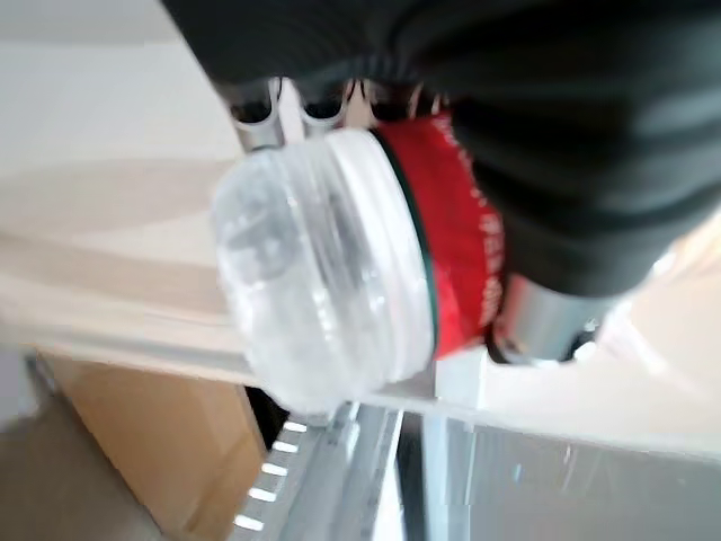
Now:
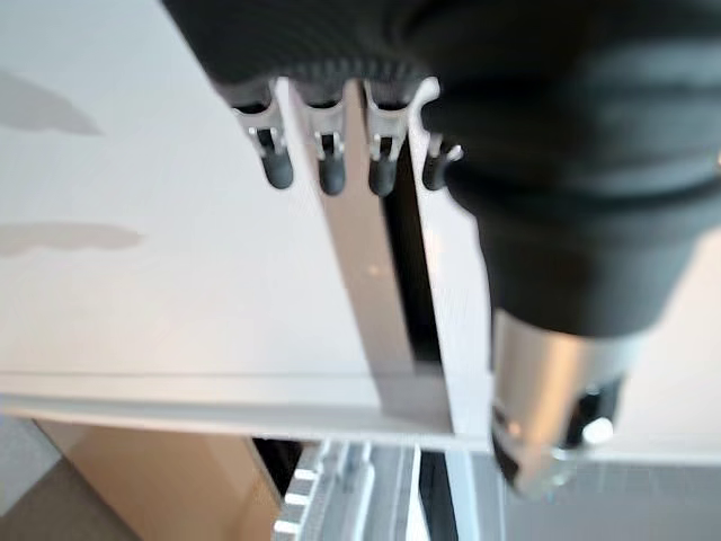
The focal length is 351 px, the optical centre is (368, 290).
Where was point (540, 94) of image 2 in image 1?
on the gripper
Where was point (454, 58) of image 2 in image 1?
on the gripper
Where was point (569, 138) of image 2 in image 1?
on the gripper
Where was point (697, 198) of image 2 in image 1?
on the gripper
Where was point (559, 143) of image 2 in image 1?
on the gripper
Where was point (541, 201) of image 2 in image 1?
on the gripper
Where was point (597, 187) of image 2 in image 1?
on the gripper
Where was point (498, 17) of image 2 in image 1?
on the gripper
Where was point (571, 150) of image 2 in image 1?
on the gripper
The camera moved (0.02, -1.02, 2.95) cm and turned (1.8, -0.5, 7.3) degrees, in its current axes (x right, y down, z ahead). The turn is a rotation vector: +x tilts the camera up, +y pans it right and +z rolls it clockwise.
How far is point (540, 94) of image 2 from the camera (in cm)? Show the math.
In image 1: it moves with the camera, so can't triangulate
Depth by eye ~ 4.7 cm
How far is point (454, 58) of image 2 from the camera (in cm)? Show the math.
In image 1: it moves with the camera, so can't triangulate
Depth by eye ~ 5.2 cm
